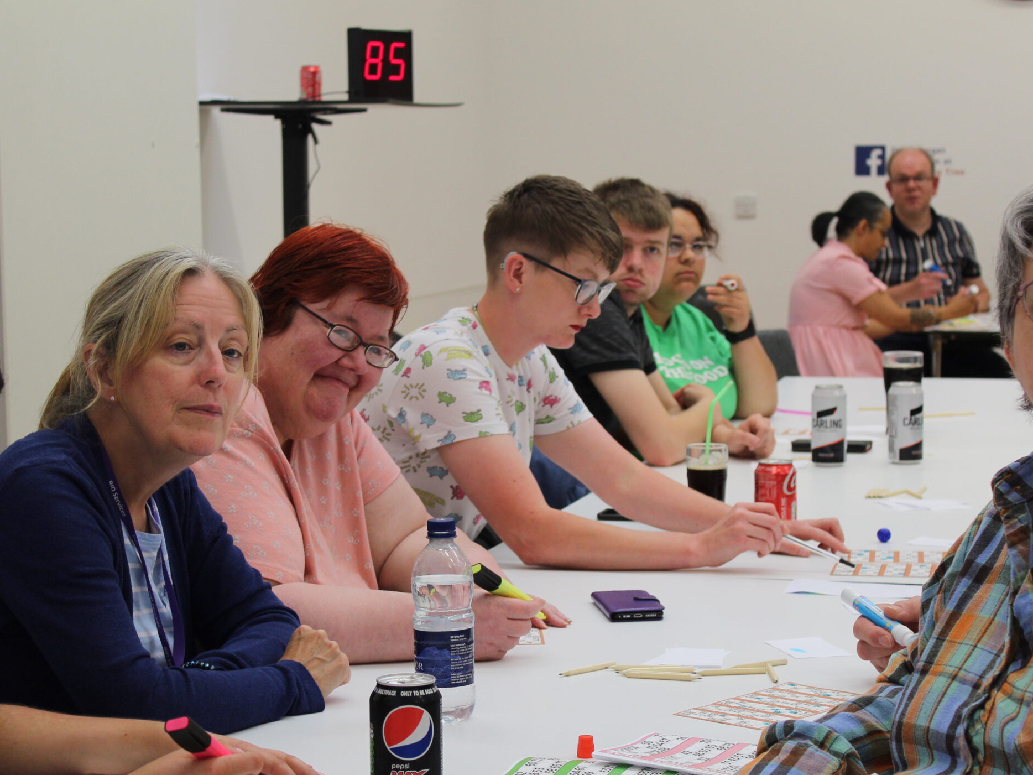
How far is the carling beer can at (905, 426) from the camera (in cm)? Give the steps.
Edges: (905, 381), (905, 461)
True size ≈ 20.9 cm
Size in pixels = 461 - 381 = 80 px
Focal length ≈ 1270 px
Depth = focal length * true size / size in pixels = 1270 * 20.9 / 80 = 331.8 cm
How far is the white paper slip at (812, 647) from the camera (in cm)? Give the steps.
Edges: (766, 641), (848, 653)
True size ≈ 11.8 cm
Size in pixels = sqrt((848 - 766)^2 + (653 - 641)^2) = 83 px
Depth = focal length * true size / size in pixels = 1270 * 11.8 / 83 = 180.6 cm
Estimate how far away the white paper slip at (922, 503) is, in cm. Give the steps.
Edges: (879, 505), (968, 505)
True size ≈ 19.9 cm
Size in pixels = 968 - 879 = 89 px
Depth = focal length * true size / size in pixels = 1270 * 19.9 / 89 = 284.0 cm
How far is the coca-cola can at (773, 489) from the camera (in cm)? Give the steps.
Edges: (781, 459), (781, 519)
True size ≈ 12.0 cm
Size in pixels = 519 - 459 = 60 px
Depth = focal length * true size / size in pixels = 1270 * 12.0 / 60 = 254.0 cm
